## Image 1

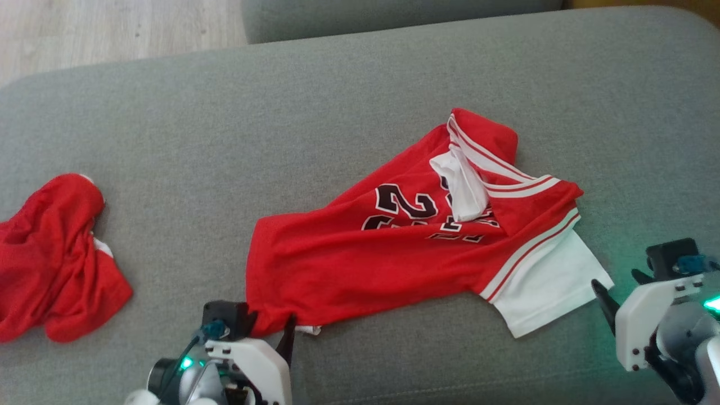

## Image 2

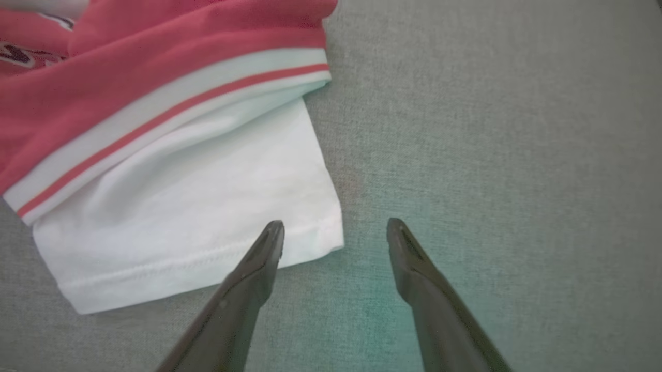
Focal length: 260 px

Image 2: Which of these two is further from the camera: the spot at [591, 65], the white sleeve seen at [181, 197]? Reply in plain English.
The spot at [591, 65] is the more distant one.
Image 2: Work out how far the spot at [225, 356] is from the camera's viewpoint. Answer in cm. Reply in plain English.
Close to 6.1 cm.
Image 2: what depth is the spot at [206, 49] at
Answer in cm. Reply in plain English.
Depth: 10.3 cm.
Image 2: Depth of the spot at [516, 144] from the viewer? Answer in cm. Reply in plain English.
Close to 14.6 cm.
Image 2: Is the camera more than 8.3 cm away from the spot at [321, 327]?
Yes
